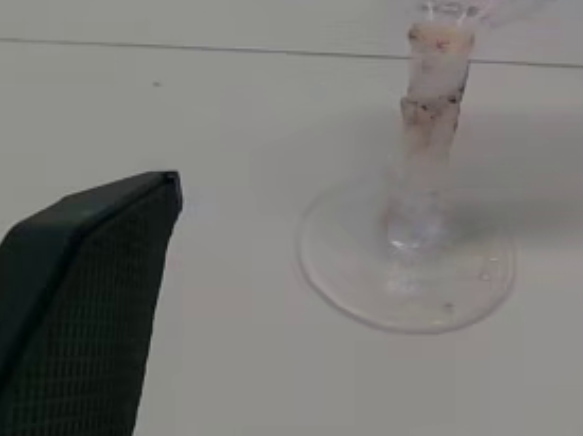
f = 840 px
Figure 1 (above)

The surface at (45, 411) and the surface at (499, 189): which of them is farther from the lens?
the surface at (499, 189)

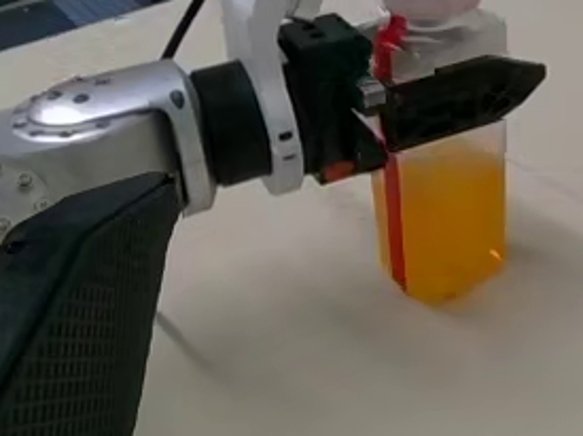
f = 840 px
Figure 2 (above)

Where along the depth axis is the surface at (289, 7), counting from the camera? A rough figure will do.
30 cm

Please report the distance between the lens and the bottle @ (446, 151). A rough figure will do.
35 cm

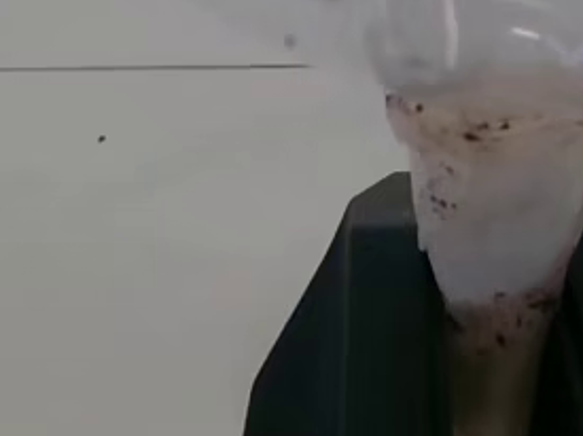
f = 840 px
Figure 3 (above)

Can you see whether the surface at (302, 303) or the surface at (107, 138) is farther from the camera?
the surface at (107, 138)

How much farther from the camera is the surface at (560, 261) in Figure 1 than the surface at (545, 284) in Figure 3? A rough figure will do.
21 cm

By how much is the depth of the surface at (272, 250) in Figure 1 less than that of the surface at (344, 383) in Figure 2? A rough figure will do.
9 cm

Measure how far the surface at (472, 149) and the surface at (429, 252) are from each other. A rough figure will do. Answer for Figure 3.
1 cm

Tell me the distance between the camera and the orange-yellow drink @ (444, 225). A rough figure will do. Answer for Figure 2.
37 cm

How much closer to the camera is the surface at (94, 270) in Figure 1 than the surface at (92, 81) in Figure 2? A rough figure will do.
23 cm

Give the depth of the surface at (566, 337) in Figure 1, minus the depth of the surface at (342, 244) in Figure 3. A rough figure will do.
18 cm

